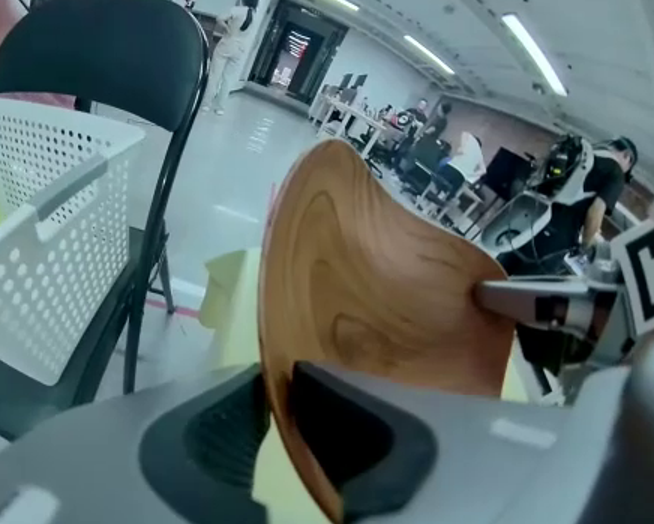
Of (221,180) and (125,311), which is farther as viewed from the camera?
(221,180)

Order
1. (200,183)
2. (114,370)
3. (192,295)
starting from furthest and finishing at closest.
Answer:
(200,183)
(192,295)
(114,370)

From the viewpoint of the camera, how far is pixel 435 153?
2451 mm

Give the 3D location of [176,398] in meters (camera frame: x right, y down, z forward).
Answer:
(-0.052, 0.051, 0.063)

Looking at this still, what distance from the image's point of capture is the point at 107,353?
0.205m

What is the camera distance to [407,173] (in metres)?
2.545

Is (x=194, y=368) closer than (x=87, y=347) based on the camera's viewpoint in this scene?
No

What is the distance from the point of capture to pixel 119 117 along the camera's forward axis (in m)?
1.176

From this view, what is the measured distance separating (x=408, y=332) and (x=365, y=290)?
63 millimetres

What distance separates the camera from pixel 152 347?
52.4 cm

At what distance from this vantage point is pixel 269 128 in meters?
2.759

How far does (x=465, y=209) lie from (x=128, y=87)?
470.6 centimetres

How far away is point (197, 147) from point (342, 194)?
1.859m

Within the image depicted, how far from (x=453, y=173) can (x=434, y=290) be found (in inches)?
137.06

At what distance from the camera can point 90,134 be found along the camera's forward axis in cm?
15.0

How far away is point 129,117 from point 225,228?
158.5cm

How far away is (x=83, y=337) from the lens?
0.172 m

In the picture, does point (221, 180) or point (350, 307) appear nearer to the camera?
point (350, 307)

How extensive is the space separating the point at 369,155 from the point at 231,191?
116.77 inches

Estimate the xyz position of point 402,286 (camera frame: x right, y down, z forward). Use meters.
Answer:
(0.067, 0.021, 0.200)

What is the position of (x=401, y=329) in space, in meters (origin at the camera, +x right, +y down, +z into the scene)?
(0.066, 0.059, 0.198)

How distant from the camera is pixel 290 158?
2223 millimetres

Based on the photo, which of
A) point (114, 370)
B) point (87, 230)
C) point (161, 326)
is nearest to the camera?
point (87, 230)
